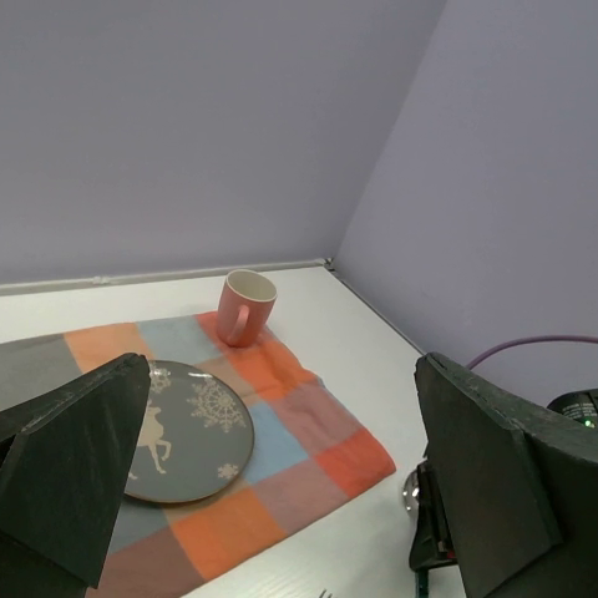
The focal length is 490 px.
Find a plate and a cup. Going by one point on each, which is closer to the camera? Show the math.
Plate: pixel (193, 451), depth ≈ 57.3 cm
Cup: pixel (249, 293), depth ≈ 76.8 cm
Comparison: 57.3 < 76.8
Closer to the camera: plate
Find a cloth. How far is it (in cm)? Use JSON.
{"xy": [315, 460], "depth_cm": 63.4}
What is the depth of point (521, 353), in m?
0.863
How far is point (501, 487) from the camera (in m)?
0.090
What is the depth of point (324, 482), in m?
0.609
